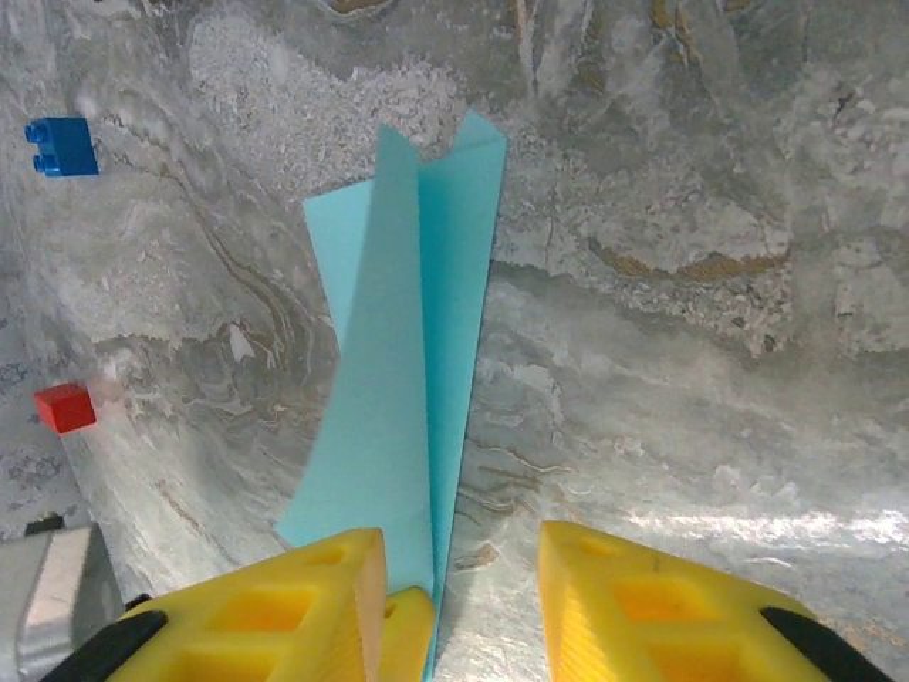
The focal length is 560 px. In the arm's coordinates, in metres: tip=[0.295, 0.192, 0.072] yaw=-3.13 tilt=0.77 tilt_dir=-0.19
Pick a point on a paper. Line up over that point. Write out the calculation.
Paper: pixel (402, 240)
Spot straight below the gripper: (626, 434)
Gap right in the image ~ -0.066 m
Gap up in the image ~ 0.043 m
Image right, in the arm's axes = (cos(yaw), sin(yaw)) = (cos(-3.13), sin(-3.13)) = (-1.000, -0.012)
Image up, in the arm's axes = (-sin(yaw), cos(yaw)) = (0.012, -1.000)
Move = gap right * image right + gap up * image up = -0.066 * (-1.000, -0.012) + 0.043 * (0.012, -1.000) = (0.067, -0.042) m
New position = tip + move = (0.295, 0.192) + (0.067, -0.042) = (0.362, 0.150) m
Distance to move = sqrt(0.067**2 + (-0.042)**2) = 0.079 m
Lined up before the move (within 0.02 m)? 0.079 >= 0.02, so no
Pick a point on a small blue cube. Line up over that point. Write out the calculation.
Small blue cube: pixel (64, 155)
Spot straight below the gripper: (626, 434)
Gap right in the image ~ -0.331 m
Gap up in the image ~ 0.076 m
Image right, in the arm's axes = (cos(yaw), sin(yaw)) = (cos(-3.13), sin(-3.13)) = (-1.000, -0.012)
Image up, in the arm's axes = (-sin(yaw), cos(yaw)) = (0.012, -1.000)
Move = gap right * image right + gap up * image up = -0.331 * (-1.000, -0.012) + 0.076 * (0.012, -1.000) = (0.332, -0.072) m
New position = tip + move = (0.295, 0.192) + (0.332, -0.072) = (0.627, 0.120) m
Distance to move = sqrt(0.332**2 + (-0.072)**2) = 0.340 m
Lined up before the move (within 0.02 m)? 0.340 >= 0.02, so no
